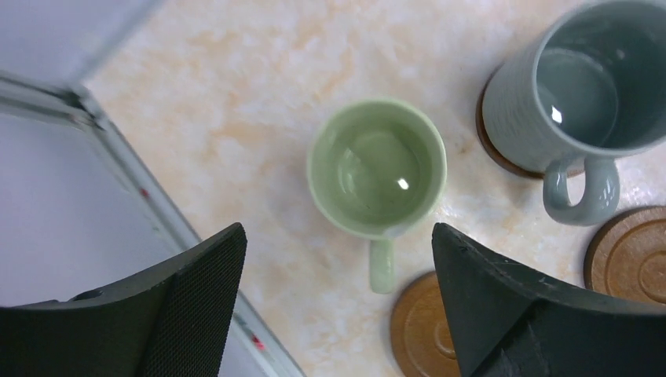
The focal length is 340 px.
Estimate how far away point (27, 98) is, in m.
0.326
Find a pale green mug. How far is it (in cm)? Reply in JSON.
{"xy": [375, 156], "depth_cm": 29.5}
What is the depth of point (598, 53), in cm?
24.4
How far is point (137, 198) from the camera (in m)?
0.360
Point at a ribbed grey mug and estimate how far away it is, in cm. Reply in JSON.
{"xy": [574, 105], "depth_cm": 26.7}
